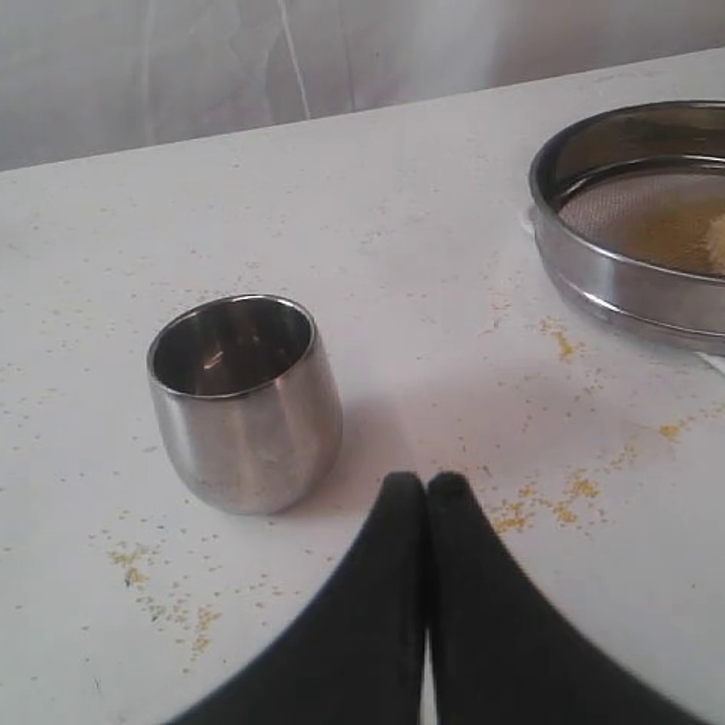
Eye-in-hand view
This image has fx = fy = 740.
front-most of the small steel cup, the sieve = small steel cup
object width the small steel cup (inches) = 3
